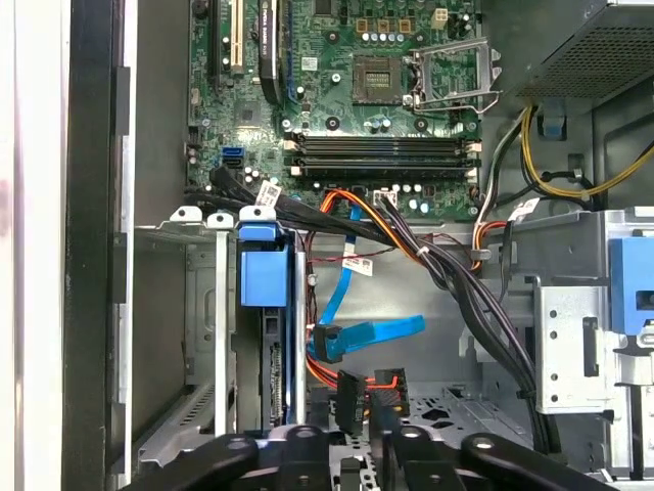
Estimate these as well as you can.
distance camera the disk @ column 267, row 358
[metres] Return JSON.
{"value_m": 0.197}
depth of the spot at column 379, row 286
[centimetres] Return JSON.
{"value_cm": 35.3}
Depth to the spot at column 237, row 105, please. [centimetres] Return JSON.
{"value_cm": 33.6}
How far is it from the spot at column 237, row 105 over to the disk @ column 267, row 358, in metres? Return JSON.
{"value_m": 0.225}
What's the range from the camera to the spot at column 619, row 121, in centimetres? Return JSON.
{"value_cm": 32.4}
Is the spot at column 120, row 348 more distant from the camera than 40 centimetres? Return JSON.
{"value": false}
